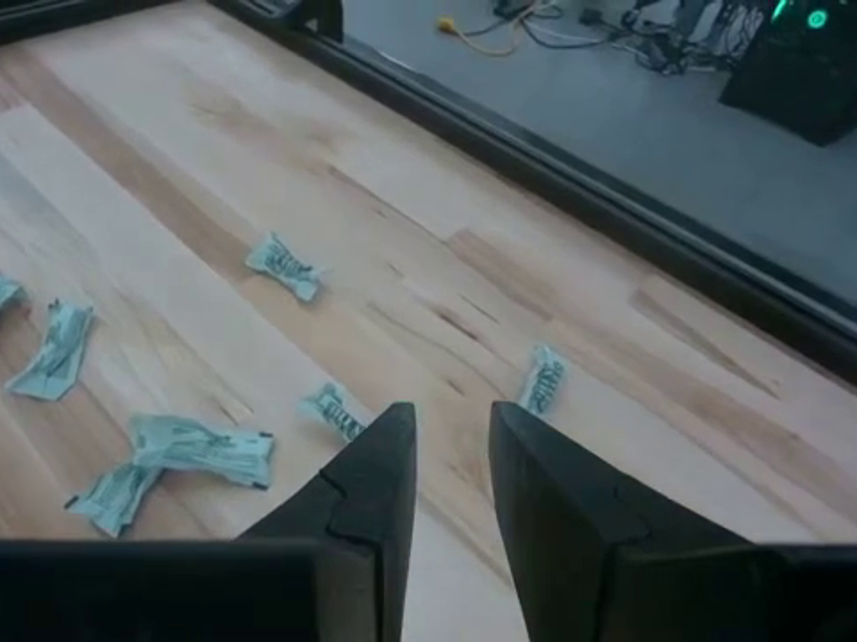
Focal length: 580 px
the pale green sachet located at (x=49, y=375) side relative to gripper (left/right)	Left
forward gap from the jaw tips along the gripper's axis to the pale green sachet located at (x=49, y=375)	172 mm
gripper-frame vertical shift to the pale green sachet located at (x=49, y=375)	Down: 72 mm
